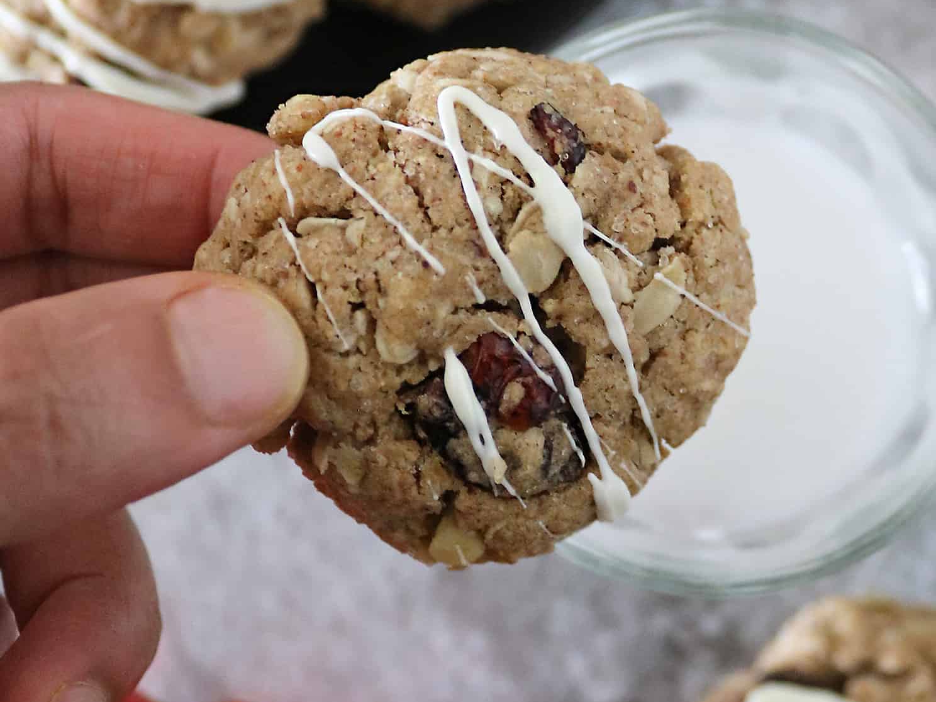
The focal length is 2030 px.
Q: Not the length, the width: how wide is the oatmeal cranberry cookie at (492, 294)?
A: 0.049m
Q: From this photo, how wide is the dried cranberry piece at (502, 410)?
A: 0.017m
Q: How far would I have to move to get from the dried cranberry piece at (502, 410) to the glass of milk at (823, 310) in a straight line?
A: 0.086m
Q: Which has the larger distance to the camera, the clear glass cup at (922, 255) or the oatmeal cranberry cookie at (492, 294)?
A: The clear glass cup
